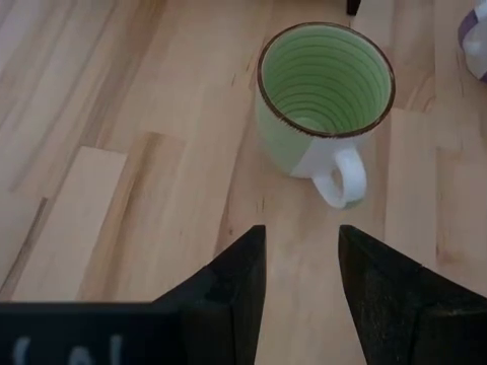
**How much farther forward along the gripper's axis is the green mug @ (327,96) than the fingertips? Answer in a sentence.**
The green mug @ (327,96) lies ahead of the gripper tips, along the gripper axis, by 17.4 centimeters.

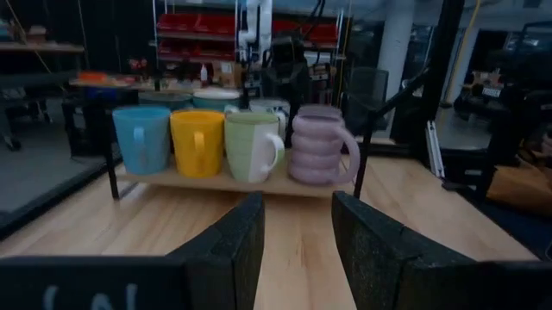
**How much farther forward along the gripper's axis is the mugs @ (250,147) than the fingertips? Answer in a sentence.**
The mugs @ (250,147) lies ahead of the gripper tips, along the gripper axis, by 29.8 centimeters.

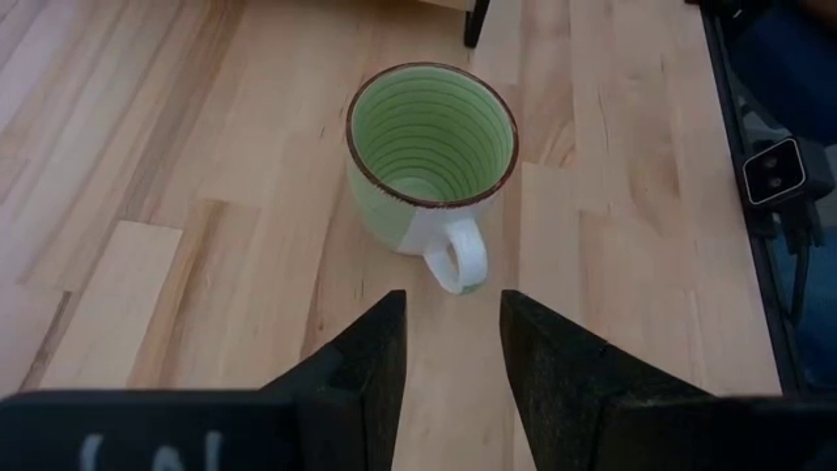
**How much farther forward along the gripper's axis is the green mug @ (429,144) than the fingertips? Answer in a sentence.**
The green mug @ (429,144) lies ahead of the gripper tips, along the gripper axis, by 17.5 centimeters.

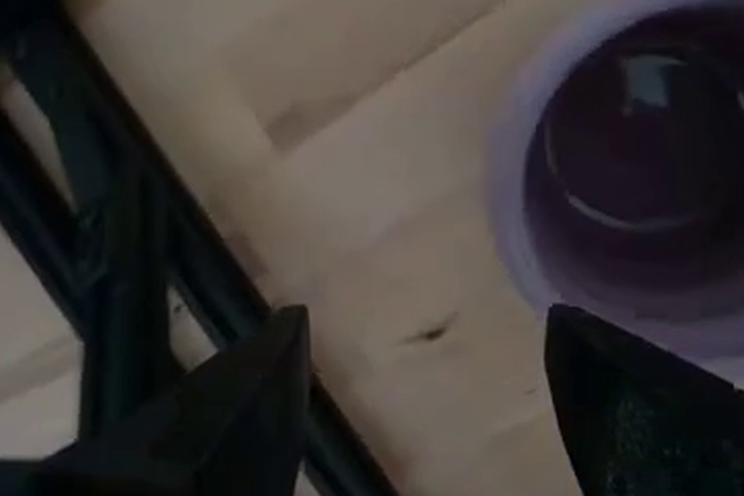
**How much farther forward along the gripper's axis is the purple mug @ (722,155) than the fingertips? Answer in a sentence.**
The purple mug @ (722,155) lies ahead of the gripper tips, along the gripper axis, by 12.0 centimeters.

